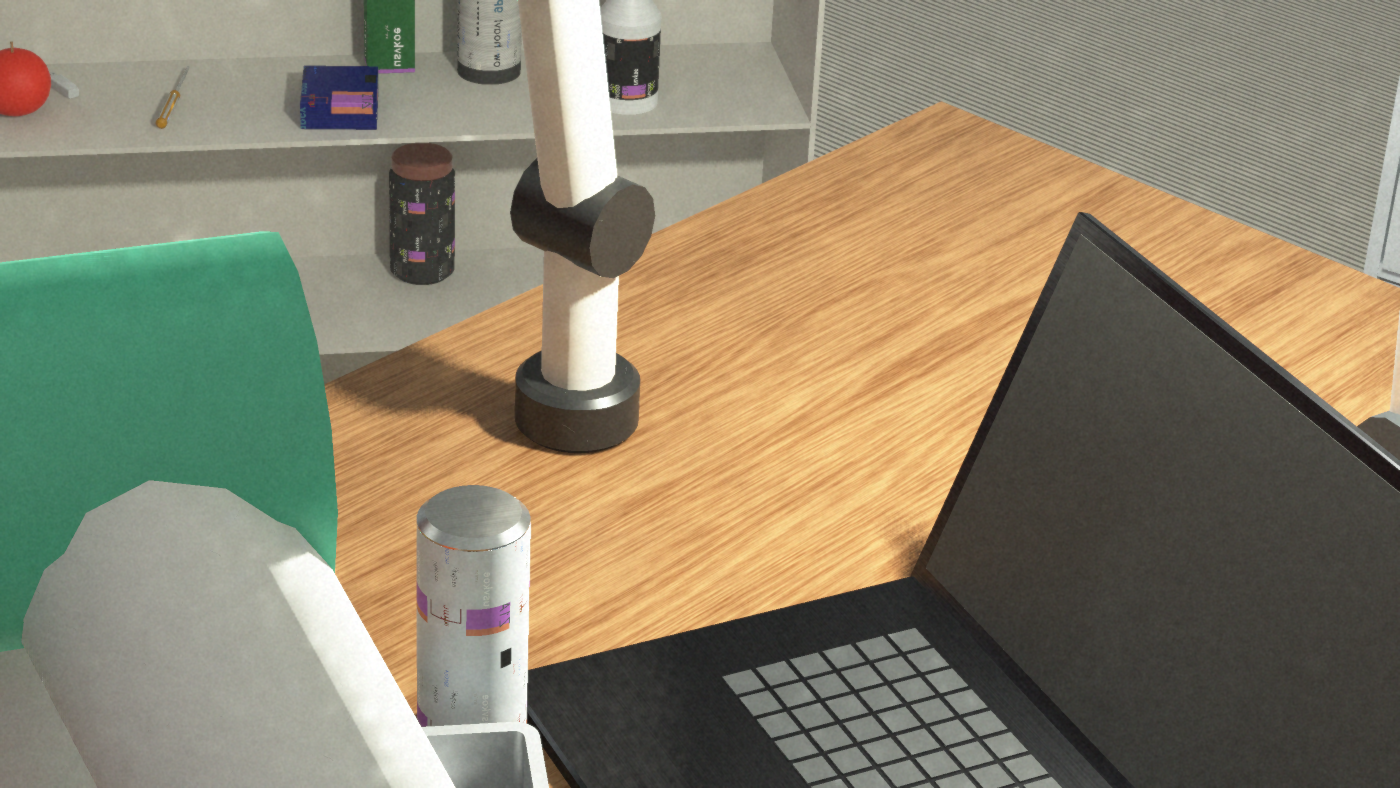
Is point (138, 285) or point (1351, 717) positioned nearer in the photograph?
point (138, 285)

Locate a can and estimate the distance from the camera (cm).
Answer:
(472, 607), 135.7 cm

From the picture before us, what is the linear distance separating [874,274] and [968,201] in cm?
12.8

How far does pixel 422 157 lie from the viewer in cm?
290.3

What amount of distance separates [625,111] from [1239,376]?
4.882 feet

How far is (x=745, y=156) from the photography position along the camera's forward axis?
302.5 cm

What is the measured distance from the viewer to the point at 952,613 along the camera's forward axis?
151.9 cm

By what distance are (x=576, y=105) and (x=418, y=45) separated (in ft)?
4.509

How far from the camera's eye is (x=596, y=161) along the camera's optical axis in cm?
157.8

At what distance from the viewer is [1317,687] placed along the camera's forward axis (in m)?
1.302

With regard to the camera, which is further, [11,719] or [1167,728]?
[1167,728]

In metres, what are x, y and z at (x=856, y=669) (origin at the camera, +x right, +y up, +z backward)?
(0.079, -0.139, -1.474)

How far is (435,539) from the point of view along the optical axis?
1.346 metres

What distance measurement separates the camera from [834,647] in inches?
58.70

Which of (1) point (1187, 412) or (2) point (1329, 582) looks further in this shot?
(1) point (1187, 412)

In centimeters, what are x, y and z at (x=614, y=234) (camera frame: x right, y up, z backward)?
(-4.7, 8.7, -159.9)

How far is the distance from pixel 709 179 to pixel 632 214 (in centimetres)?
143.2

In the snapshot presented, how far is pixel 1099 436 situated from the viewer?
4.736 ft
